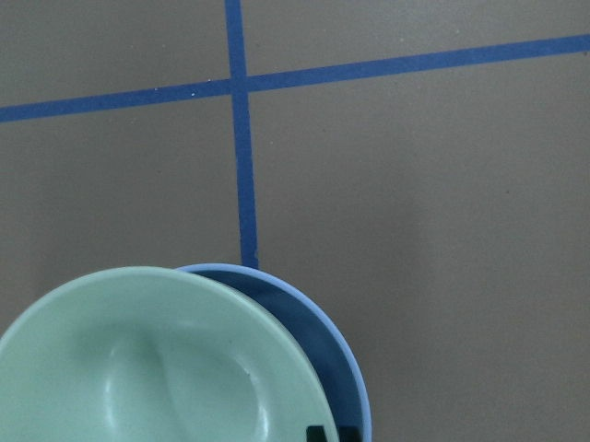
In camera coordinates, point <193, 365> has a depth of 203mm.
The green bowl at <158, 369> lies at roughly 204mm from the camera.
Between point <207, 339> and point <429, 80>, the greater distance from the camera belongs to point <429, 80>.
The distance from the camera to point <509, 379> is 226mm.
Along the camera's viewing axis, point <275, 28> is 256mm out.
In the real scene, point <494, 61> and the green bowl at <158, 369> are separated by 245mm, point to point.
